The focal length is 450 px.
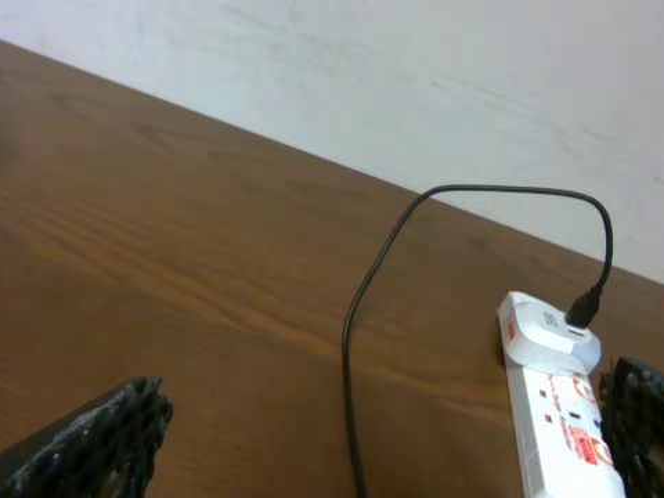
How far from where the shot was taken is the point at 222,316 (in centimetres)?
32.8

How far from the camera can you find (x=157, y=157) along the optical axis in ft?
1.63

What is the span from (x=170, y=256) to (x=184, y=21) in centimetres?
37.0

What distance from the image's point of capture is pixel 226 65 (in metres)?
0.60

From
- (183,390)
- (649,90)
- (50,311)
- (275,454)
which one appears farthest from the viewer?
(649,90)

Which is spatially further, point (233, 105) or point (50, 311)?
point (233, 105)

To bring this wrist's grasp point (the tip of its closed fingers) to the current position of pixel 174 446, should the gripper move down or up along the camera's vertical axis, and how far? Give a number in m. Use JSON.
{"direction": "down", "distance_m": 0.070}

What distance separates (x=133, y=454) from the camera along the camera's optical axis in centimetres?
8.4

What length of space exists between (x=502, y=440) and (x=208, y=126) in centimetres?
50.2

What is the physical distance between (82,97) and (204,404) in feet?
1.54

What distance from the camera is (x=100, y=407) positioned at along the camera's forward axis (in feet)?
0.27

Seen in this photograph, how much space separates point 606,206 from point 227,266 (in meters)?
0.49

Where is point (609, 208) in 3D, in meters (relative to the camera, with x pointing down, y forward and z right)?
(-0.054, 0.560, 0.365)

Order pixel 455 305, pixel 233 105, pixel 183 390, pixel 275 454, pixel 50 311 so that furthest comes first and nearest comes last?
pixel 233 105, pixel 455 305, pixel 50 311, pixel 183 390, pixel 275 454

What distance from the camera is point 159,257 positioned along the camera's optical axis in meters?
0.36

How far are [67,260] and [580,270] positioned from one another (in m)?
0.53

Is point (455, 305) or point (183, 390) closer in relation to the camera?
point (183, 390)

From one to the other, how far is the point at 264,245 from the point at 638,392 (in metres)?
0.35

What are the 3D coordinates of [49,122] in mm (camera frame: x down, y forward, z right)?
(-134, 498, -299)

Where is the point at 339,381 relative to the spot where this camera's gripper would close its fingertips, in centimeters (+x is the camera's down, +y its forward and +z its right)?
(5.5, 21.0, -0.2)

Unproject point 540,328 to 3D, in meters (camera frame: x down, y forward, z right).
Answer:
(0.060, 0.324, 0.156)

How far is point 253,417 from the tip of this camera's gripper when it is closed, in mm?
192

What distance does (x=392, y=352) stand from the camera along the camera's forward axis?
0.34 meters

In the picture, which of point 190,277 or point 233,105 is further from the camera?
point 233,105

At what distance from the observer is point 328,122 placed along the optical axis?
601 mm

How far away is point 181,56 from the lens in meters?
0.61

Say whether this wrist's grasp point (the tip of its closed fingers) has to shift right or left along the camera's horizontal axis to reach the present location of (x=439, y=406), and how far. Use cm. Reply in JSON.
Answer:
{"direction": "right", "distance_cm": 6.6}
